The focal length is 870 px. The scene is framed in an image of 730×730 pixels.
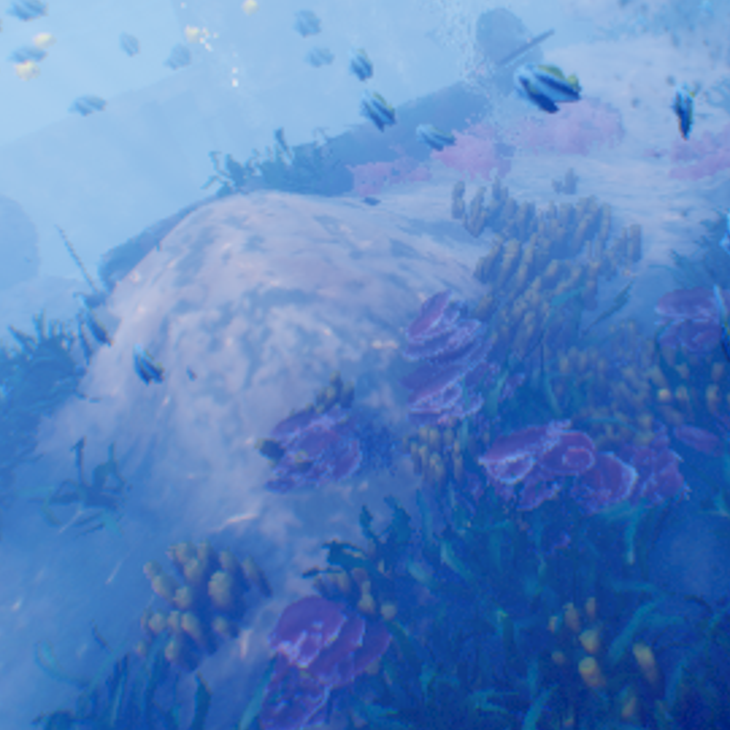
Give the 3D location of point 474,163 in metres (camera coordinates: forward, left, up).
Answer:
(16.17, -2.14, 3.94)

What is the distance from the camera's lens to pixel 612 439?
9.62 meters

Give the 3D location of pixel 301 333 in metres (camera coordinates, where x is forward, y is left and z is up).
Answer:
(11.08, 0.75, 0.48)

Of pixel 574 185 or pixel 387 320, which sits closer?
pixel 387 320

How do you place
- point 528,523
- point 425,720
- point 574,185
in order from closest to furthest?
point 425,720, point 528,523, point 574,185

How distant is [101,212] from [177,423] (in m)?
28.0

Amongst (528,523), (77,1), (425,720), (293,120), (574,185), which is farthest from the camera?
(77,1)

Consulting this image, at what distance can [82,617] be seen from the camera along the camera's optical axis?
10.5 m

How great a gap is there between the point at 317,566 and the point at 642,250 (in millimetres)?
7554

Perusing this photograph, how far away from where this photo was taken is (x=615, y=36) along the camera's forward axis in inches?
971

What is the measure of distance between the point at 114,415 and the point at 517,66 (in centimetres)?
1219

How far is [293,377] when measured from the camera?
10.8 metres

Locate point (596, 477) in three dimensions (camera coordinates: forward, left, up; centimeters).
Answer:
(915, -243, -108)

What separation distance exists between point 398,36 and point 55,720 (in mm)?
29621

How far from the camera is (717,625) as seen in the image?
268 inches

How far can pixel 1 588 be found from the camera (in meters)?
11.2

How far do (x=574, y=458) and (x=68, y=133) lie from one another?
33334 mm

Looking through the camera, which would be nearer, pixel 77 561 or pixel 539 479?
pixel 539 479

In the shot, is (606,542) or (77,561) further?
(77,561)

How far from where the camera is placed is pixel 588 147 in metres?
18.2

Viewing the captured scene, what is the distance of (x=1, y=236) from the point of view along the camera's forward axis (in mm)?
25613

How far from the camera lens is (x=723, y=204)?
1439cm

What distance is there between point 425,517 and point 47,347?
19.6 ft
